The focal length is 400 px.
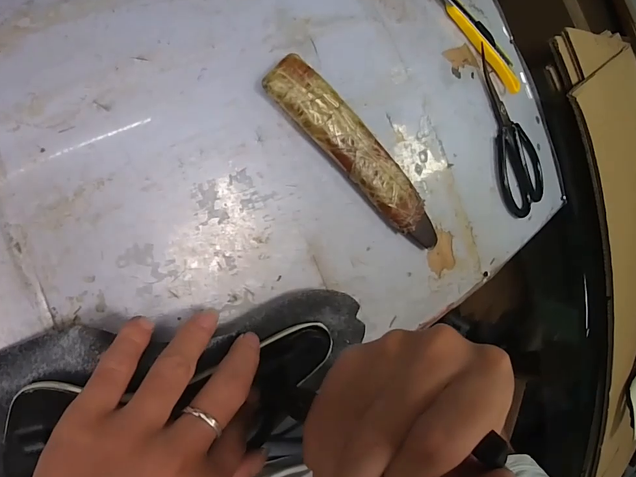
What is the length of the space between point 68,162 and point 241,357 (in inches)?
6.01

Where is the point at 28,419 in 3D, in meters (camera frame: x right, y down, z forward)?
(-0.156, 0.108, 0.167)

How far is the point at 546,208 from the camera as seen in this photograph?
18.28 inches

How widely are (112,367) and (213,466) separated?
0.07m

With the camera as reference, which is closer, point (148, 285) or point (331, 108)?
point (148, 285)

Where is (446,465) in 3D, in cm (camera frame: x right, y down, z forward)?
(5.0, 7.9, 12.1)

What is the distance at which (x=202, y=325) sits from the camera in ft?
0.70

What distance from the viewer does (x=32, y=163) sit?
0.623ft

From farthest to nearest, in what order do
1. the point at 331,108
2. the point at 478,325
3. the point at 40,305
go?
the point at 478,325, the point at 331,108, the point at 40,305

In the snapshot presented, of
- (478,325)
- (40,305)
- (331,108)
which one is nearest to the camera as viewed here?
(40,305)

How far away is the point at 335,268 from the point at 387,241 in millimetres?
51

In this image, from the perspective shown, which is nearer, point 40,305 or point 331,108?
point 40,305

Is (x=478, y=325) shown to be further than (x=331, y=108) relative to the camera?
Yes

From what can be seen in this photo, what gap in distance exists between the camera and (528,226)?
0.43 meters

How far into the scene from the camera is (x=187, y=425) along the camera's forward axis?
0.16m

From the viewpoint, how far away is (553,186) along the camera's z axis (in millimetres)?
484

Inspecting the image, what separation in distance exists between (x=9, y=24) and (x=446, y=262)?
0.39m

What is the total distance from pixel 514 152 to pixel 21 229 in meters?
0.47

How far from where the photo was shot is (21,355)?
0.561 ft

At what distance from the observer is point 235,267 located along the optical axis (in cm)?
25.4

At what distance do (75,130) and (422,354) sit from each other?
8.86 inches

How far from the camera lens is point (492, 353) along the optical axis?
152 millimetres

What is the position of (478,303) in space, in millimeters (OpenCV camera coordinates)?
(472, 185, 1090)
